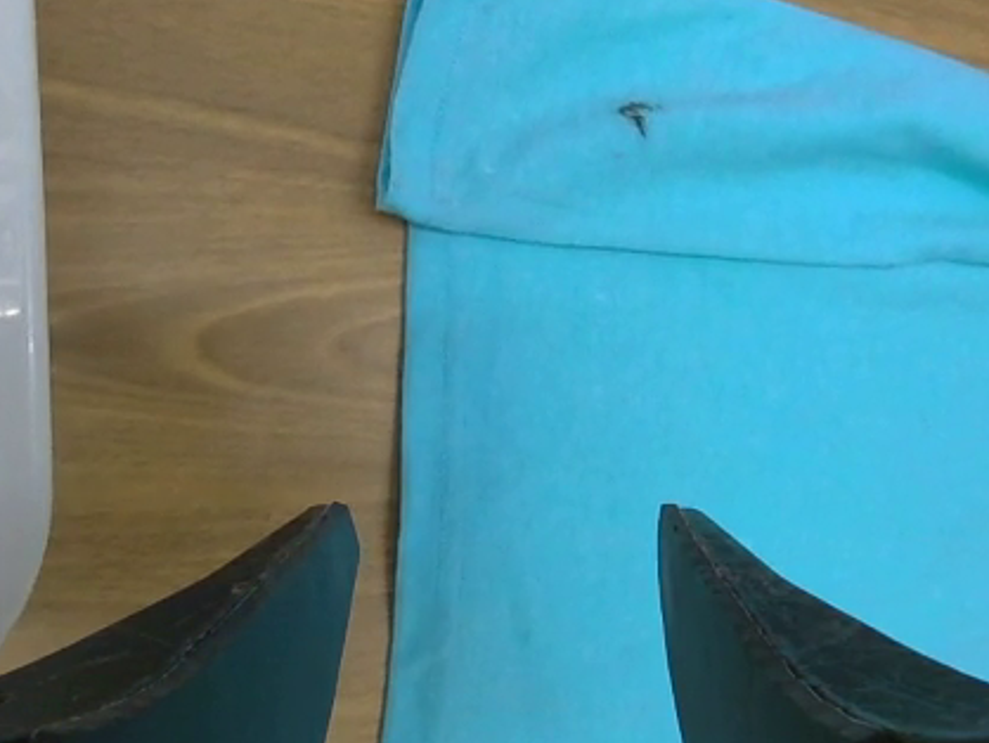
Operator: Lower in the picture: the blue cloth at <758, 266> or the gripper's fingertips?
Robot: the gripper's fingertips
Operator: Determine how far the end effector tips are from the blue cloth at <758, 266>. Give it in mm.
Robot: 169
